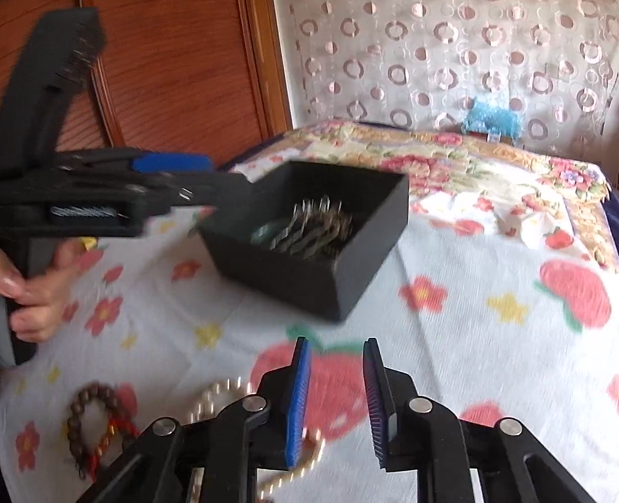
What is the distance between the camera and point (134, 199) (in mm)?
99

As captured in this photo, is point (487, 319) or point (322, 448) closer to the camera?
point (322, 448)

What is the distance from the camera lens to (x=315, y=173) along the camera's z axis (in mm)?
282

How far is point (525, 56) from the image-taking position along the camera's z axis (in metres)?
1.130

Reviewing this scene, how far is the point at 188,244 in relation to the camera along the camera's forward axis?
31.2cm

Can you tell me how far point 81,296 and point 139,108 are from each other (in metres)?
0.781

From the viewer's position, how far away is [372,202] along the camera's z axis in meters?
0.258

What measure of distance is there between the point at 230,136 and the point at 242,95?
0.656 feet

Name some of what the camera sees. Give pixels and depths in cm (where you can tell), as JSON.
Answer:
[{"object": "wooden wardrobe", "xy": [170, 45], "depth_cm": 78.0}, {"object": "open black box", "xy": [376, 190], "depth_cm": 25.1}, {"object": "strawberry-print sheet", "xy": [507, 335], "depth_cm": 15.9}, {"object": "brown bead bracelet", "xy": [92, 426]}, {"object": "pearl necklace", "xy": [291, 476]}]

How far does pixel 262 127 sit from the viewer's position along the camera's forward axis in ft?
4.342

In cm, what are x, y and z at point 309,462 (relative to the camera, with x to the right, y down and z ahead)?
(-0.3, 10.8, 12.5)

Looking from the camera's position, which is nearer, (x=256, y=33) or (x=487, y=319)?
(x=487, y=319)

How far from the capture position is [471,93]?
1.500m

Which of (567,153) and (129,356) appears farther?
(567,153)

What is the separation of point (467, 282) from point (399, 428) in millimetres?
168

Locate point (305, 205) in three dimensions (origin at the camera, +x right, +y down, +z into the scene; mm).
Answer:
(-4, -43, 277)

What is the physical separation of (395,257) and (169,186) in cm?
18.1

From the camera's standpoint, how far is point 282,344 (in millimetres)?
192
